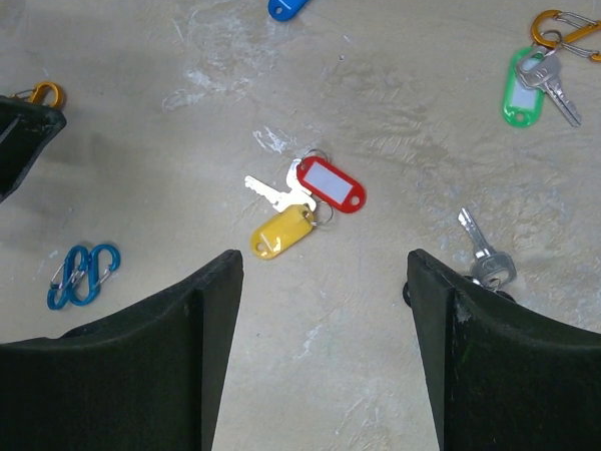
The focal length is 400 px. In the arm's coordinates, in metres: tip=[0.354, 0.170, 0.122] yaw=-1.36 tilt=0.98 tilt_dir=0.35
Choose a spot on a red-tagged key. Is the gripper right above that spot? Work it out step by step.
Red-tagged key: at (317, 174)
Where the gripper would land: (358, 252)
Gap right in the picture ≈ -0.025 m
Gap up in the picture ≈ 0.050 m
Picture right, in the arm's axes = (cos(yaw), sin(yaw)) = (cos(-1.36), sin(-1.36)) = (0.209, -0.978)
Picture up, in the arm's axes = (-sin(yaw), cos(yaw)) = (0.978, 0.209)
Move = gap right × picture right + gap up × picture up = -0.025 × (0.209, -0.978) + 0.050 × (0.978, 0.209) = (0.044, 0.035) m
Target = tip + move = (0.354, 0.170) + (0.044, 0.035) = (0.398, 0.205) m
Length of the move = √(0.044² + 0.035²) = 0.056 m
Lined up (within 0.02 m)? 0.056 ≥ 0.02, so no
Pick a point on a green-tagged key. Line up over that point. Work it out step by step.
Green-tagged key: at (522, 100)
Where the gripper would land: (358, 252)
Gap right in the picture ≈ 0.103 m
Gap up in the picture ≈ 0.093 m
Picture right, in the arm's axes = (cos(yaw), sin(yaw)) = (cos(-1.36), sin(-1.36)) = (0.209, -0.978)
Picture up, in the arm's axes = (-sin(yaw), cos(yaw)) = (0.978, 0.209)
Move = gap right × picture right + gap up × picture up = 0.103 × (0.209, -0.978) + 0.093 × (0.978, 0.209) = (0.112, -0.081) m
Target = tip + move = (0.354, 0.170) + (0.112, -0.081) = (0.466, 0.089) m
Length of the move = √(0.112² + (-0.081)²) = 0.138 m
Lined up already (within 0.02 m)? 0.138 ≥ 0.02, so no
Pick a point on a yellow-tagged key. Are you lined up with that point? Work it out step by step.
Yellow-tagged key: at (292, 224)
Where the gripper would land: (358, 252)
Gap right in the picture ≈ -0.041 m
Gap up in the picture ≈ 0.018 m
Picture right, in the arm's axes = (cos(yaw), sin(yaw)) = (cos(-1.36), sin(-1.36)) = (0.209, -0.978)
Picture up, in the arm's axes = (-sin(yaw), cos(yaw)) = (0.978, 0.209)
Move = gap right × picture right + gap up × picture up = -0.041 × (0.209, -0.978) + 0.018 × (0.978, 0.209) = (0.009, 0.044) m
Target = tip + move = (0.354, 0.170) + (0.009, 0.044) = (0.363, 0.214) m
Length of the move = √(0.009² + 0.044²) = 0.045 m
Lined up (within 0.02 m)? 0.045 ≥ 0.02, so no
